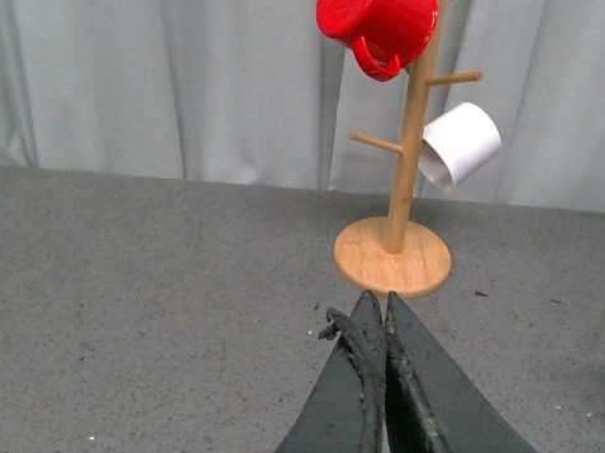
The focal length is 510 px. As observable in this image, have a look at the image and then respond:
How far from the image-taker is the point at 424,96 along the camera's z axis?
44.7 centimetres

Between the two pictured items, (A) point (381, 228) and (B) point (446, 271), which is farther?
(A) point (381, 228)

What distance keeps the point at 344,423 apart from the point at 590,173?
2.274 ft

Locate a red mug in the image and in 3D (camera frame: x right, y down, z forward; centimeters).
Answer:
(375, 6), at (5.2, -15.7, 35.6)

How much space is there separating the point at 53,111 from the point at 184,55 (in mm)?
194

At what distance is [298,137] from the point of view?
648 millimetres

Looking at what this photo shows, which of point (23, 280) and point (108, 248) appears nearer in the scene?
point (23, 280)

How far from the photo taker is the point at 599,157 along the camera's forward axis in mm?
627

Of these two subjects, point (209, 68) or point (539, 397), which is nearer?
point (539, 397)

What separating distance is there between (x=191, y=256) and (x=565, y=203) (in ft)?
1.630

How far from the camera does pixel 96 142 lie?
68.2 centimetres

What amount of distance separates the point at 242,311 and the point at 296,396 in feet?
0.361

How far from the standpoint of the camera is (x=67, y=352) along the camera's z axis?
451 millimetres

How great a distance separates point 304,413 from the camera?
0.222 feet

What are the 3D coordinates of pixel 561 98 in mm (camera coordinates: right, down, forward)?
(312, -155, 589)

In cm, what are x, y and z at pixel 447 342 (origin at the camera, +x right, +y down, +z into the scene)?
(13.6, 10.9, 47.1)

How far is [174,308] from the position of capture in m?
0.497

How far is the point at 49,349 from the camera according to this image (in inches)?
17.77
